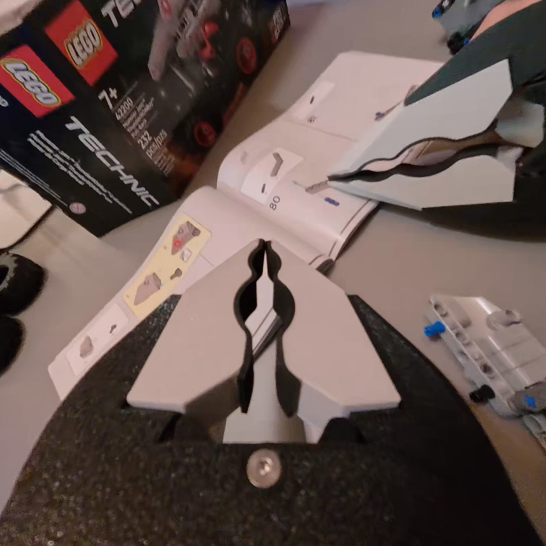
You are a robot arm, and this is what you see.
The depth of the set box at (x=111, y=80) is 183 millimeters.
Measured from the camera, pixel (x=0, y=458) is 195 millimeters away.
Comparing pixel (x=10, y=62) and pixel (x=305, y=58), the more distant object is pixel (x=305, y=58).
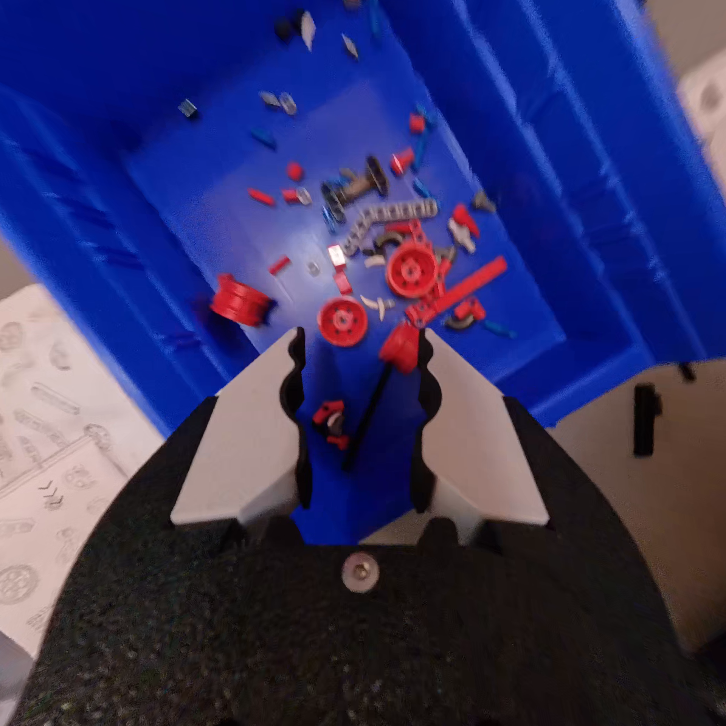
The depth of the blue bin at (x=613, y=165) is 125 millimeters.
Measured from the camera, the larger red hub at (x=410, y=270) is 195 millimeters away.
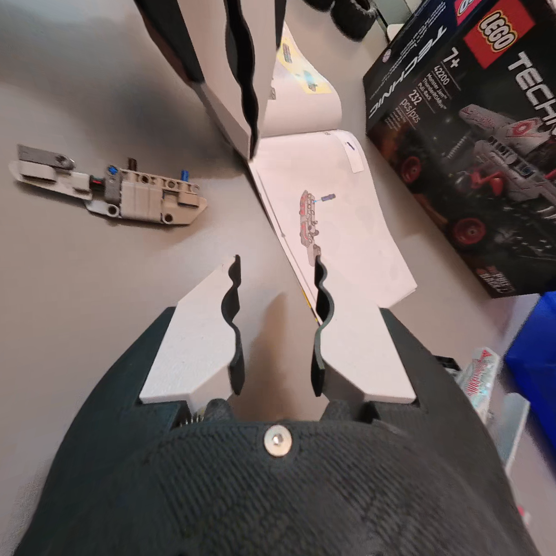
The depth of the blue bin at (x=535, y=355) is 253 millimeters.
Measured from the camera, the booklet at (x=331, y=216) is 223 millimeters away.
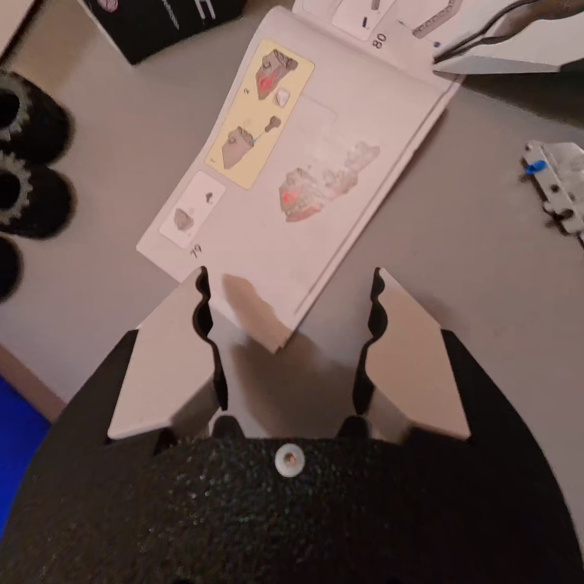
The depth of pixel (x=327, y=407) is 159 millimeters.
Measured from the camera, the open instruction booklet at (x=316, y=158) is 160 millimeters away.
